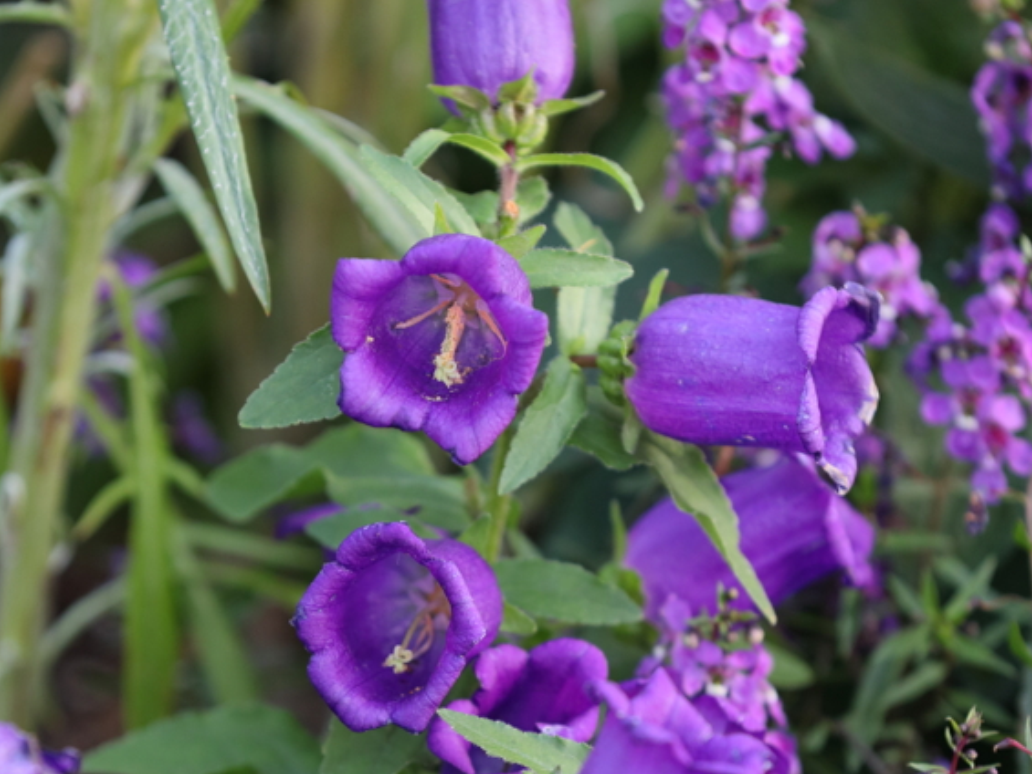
1. I'm checking: the canterbury bell blossom located at [760, 375] further than 260 mm from the camera? Reply YES or NO.
YES
2. does pixel [417, 322] exceed 900 mm in distance from the camera
Reply YES or NO.
NO
3. Has the broad green leaf located at [205, 84] got more than 1100 mm of space between it and the camera? Reply YES or NO.
NO
4. How far does the camera sit from pixel [373, 358] in mm?
524 mm
5. Give the depth of pixel [616, 400] relative to the camera. Use mm.
542 mm
